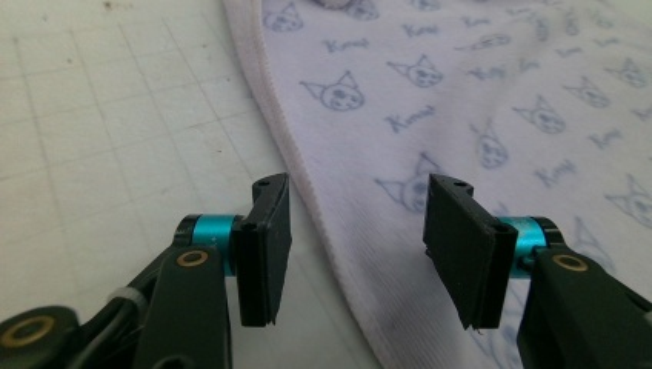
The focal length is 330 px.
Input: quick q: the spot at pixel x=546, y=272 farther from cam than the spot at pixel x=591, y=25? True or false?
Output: false
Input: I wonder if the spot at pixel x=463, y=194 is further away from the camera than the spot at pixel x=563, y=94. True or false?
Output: false
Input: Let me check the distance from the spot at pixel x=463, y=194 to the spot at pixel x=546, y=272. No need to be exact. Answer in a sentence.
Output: A string stretched from the spot at pixel x=463, y=194 to the spot at pixel x=546, y=272 would measure 28 millimetres.
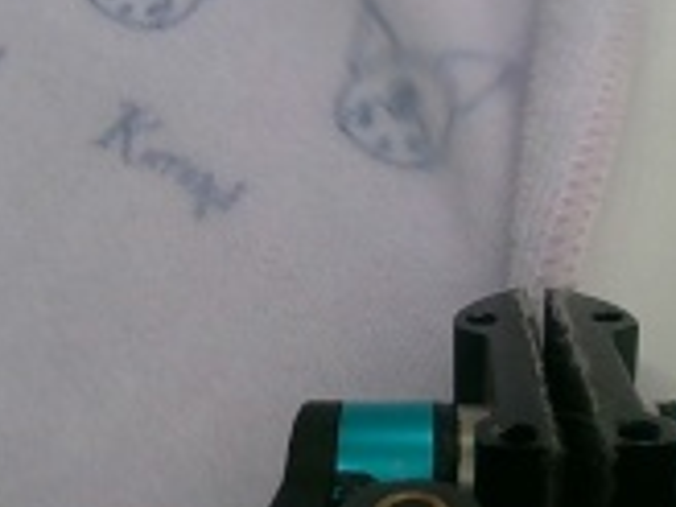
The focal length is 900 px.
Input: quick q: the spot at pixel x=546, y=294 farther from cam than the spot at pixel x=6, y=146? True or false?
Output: false
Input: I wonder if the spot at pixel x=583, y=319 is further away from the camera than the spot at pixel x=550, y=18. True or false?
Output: false
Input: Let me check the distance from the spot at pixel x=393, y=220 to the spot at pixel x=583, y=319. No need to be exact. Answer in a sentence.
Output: A string stretched from the spot at pixel x=393, y=220 to the spot at pixel x=583, y=319 would measure 47 millimetres.
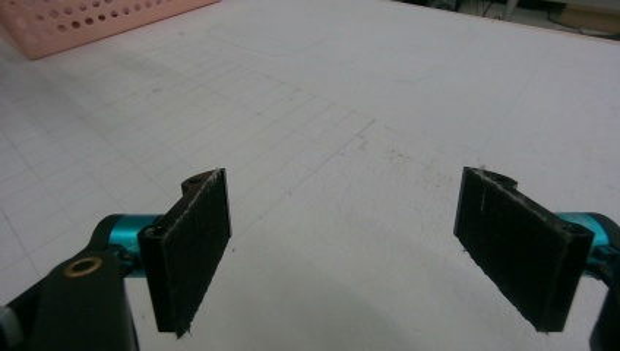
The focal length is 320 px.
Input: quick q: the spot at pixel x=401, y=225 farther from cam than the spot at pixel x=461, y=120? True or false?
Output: false
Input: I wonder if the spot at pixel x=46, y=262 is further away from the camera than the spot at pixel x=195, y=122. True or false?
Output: false
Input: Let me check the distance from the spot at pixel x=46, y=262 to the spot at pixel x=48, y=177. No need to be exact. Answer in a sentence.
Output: A string stretched from the spot at pixel x=46, y=262 to the spot at pixel x=48, y=177 would measure 74 millimetres.
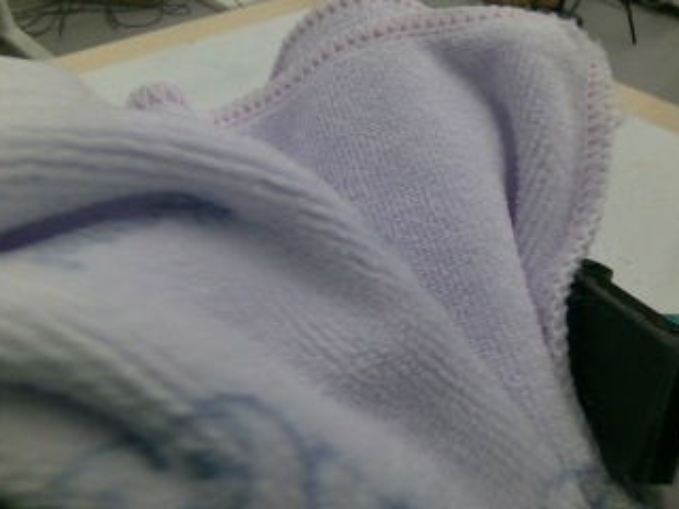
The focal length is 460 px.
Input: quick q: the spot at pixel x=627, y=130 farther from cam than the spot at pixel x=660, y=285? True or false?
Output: true
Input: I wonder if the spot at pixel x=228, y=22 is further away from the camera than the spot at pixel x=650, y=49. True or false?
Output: false
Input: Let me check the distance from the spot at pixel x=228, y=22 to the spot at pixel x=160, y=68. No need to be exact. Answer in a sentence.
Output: A string stretched from the spot at pixel x=228, y=22 to the spot at pixel x=160, y=68 would measure 118 millimetres.
